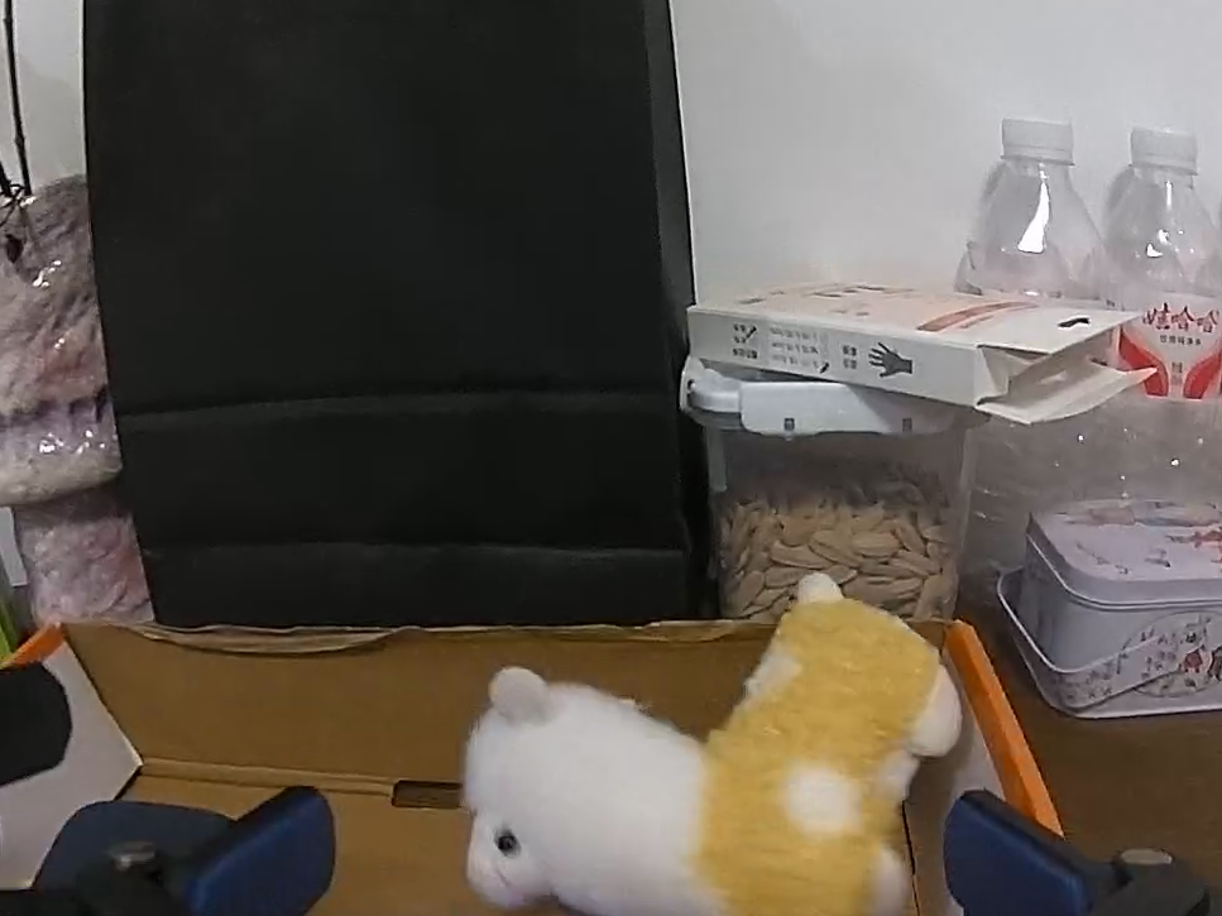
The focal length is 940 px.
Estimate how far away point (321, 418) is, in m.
0.358
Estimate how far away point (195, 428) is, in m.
0.368
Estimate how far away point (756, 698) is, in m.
0.243
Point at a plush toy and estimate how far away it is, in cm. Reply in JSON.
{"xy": [755, 842], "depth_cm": 21.7}
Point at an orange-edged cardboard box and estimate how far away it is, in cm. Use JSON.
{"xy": [229, 722], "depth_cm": 32.3}
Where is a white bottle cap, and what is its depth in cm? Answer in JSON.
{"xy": [1029, 139], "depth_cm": 34.7}
